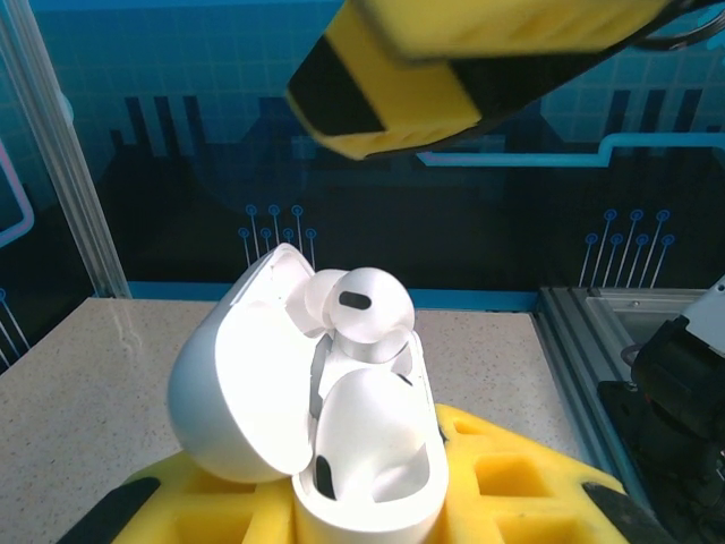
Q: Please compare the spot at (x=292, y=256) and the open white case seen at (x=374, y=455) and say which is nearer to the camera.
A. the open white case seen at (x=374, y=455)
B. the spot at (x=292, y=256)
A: A
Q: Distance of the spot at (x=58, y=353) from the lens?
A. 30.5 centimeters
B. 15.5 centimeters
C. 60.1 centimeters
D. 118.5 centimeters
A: C
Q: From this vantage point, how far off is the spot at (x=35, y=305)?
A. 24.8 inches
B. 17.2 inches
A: A
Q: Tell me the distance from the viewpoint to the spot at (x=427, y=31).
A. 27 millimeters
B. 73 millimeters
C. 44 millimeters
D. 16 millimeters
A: B
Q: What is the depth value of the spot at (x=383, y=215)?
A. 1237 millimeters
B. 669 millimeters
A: B
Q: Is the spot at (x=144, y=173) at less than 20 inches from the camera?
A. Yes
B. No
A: B
